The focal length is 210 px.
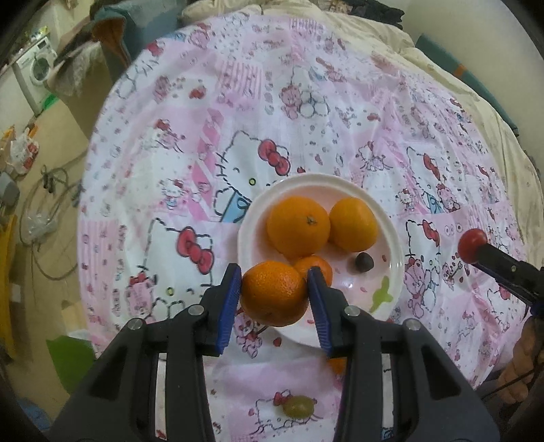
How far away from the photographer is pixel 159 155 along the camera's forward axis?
213 millimetres

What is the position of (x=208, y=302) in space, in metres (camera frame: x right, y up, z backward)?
(-0.029, -0.037, -0.085)

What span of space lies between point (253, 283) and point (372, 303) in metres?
0.169

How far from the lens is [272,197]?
0.228m

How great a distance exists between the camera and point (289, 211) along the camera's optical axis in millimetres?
196

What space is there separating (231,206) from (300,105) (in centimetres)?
21.2

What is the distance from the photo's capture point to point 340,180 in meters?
0.255

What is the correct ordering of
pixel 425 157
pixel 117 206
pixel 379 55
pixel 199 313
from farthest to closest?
1. pixel 379 55
2. pixel 425 157
3. pixel 117 206
4. pixel 199 313

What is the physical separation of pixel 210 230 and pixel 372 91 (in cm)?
44.0

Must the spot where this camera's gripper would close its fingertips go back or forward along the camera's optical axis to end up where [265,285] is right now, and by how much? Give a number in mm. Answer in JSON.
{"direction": "back", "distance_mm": 22}

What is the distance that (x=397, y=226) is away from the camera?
0.856 feet

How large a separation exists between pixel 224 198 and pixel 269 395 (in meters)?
0.220

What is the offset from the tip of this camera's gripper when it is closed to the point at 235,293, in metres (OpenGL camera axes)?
(-0.019, -0.004, 0.030)

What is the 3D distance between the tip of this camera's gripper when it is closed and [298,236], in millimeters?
66

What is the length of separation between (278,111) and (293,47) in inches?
8.19

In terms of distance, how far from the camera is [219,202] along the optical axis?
0.736 ft

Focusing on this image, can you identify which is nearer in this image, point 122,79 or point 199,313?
point 199,313

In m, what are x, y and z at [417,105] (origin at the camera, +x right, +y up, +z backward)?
(0.379, 0.298, -0.396)

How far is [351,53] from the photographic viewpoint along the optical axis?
1.583 feet

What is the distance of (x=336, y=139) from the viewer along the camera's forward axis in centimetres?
28.6

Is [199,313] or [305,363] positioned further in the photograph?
[305,363]

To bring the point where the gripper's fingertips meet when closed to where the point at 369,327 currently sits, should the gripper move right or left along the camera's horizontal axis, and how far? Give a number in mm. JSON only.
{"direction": "right", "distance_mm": 37}

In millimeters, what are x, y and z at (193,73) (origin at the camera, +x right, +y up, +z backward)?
(-136, 247, -276)

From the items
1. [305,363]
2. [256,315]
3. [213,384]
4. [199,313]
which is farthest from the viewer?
[305,363]

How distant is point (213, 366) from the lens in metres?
0.153

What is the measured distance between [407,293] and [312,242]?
0.160m

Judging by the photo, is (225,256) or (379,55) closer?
(225,256)
